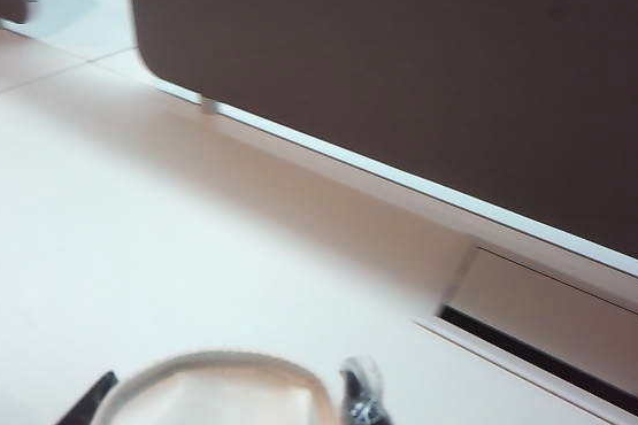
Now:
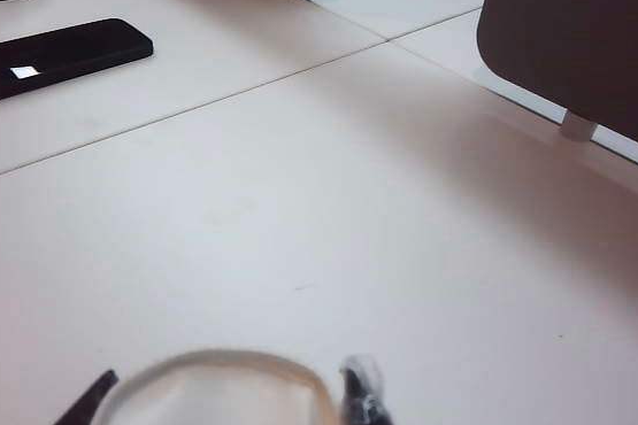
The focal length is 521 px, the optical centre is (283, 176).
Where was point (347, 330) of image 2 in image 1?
[7, 239]
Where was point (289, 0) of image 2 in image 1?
[11, 38]
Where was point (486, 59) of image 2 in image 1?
[147, 62]
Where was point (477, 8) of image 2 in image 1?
hidden
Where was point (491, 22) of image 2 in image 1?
[141, 40]
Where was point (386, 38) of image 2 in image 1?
[89, 60]
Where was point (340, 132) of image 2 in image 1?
[33, 126]
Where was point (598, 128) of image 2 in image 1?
[217, 103]
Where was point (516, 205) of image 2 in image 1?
[153, 155]
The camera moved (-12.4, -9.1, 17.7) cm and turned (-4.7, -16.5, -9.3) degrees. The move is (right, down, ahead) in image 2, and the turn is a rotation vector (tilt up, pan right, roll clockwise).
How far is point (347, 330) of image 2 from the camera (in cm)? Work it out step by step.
Match in image 1: (7, 239)
Lens distortion: small
Corrected for the turn = (7, 239) rotated by (4.7, 16.5, 9.3) degrees = (176, 162)
Parallax in x = 176 - 347 = -171 px
Pixels from centre = 176 - 283 = -107 px
Depth = (focal length * move right - pixels from centre * move ahead) / parallax = (521 * (-12.4) - (-107) * 17.7) / (-171) = (-6460.4 - (-1893.9)) / (-171) = -4566.5 / (-171) = 26.7 cm
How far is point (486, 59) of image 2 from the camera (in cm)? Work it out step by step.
Match in image 1: (147, 62)
Lens distortion: small
Corrected for the turn = (147, 62) rotated by (4.7, 16.5, 9.3) degrees = (322, 12)
Parallax in x = 322 - 486 = -164 px
Pixels from centre = 322 - 283 = 39 px
Depth = (focal length * move right - pixels from centre * move ahead) / parallax = (521 * (-12.4) - 39 * 17.7) / (-164) = (-6460.4 - 690.3) / (-164) = -7150.7 / (-164) = 43.6 cm
